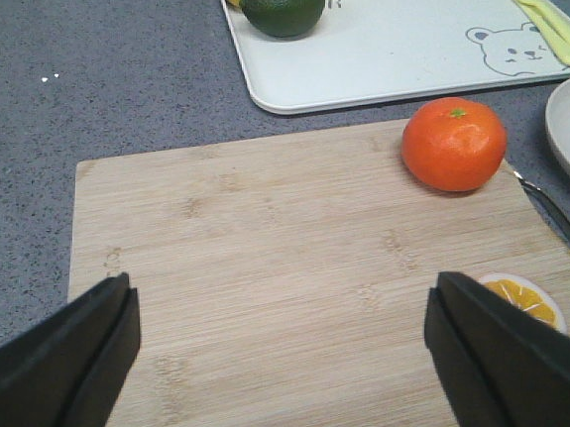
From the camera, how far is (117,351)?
0.326ft

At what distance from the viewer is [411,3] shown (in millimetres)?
572

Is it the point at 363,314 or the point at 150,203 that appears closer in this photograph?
the point at 363,314

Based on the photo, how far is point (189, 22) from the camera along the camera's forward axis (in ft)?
1.744

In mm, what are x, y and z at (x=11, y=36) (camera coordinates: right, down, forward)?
(-283, -184, 499)

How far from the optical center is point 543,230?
13.65 inches

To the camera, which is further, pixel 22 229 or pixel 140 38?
pixel 140 38

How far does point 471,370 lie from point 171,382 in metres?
0.208

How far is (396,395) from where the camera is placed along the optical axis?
26.9cm

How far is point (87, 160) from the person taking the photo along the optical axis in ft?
1.284

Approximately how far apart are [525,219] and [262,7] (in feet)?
1.017

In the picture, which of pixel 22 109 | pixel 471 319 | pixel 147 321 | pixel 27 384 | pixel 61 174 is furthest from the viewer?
pixel 22 109

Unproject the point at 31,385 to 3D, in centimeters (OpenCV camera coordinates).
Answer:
(-3.6, 2.5, 7.1)

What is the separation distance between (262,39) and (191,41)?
0.074 m

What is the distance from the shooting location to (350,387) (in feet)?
0.888

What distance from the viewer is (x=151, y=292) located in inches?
11.82

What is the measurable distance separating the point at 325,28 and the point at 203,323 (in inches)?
14.68

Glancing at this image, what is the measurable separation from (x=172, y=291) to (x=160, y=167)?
0.108 meters

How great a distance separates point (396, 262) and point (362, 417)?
103 mm

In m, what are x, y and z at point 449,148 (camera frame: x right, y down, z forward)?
(0.112, -0.045, 0.332)

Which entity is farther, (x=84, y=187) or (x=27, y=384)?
(x=84, y=187)

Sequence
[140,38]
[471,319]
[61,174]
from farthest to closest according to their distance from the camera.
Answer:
1. [140,38]
2. [61,174]
3. [471,319]

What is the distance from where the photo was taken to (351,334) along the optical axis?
0.290m
